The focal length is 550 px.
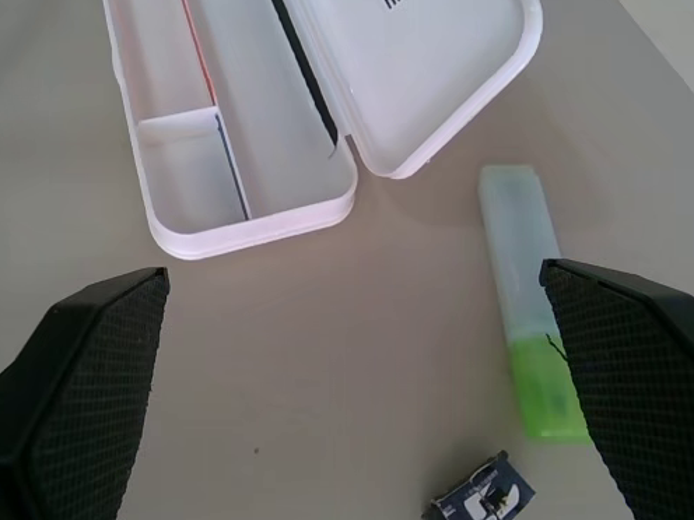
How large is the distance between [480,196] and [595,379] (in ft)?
0.55

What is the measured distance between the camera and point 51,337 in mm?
68

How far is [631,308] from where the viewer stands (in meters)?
0.08

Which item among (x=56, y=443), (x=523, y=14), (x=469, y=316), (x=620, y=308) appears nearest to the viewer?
(x=56, y=443)

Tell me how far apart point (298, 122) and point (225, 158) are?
39mm

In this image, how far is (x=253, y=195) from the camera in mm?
241

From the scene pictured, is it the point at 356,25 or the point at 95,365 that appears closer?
the point at 95,365

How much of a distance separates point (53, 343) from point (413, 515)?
0.516 feet

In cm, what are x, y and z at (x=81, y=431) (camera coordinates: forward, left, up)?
(6.4, 3.1, -2.0)

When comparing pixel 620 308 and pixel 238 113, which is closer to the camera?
pixel 620 308

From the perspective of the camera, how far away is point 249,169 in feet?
0.81

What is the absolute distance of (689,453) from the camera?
68 millimetres

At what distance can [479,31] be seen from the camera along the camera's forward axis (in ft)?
0.59

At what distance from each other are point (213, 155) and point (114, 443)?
0.19 meters

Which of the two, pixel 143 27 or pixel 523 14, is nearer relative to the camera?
pixel 523 14

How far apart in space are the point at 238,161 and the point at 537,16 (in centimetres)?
13.6

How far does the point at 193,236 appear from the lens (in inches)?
8.37

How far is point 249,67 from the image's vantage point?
27.3 cm

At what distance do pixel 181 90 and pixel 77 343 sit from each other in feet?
0.74

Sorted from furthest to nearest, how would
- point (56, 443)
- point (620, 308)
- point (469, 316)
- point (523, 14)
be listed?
point (469, 316) > point (523, 14) > point (620, 308) > point (56, 443)

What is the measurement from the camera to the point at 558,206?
25.4cm

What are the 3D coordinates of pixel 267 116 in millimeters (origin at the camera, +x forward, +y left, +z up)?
(259, 38, 68)

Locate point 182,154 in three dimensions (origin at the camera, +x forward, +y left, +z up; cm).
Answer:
(24.6, 7.5, 4.8)
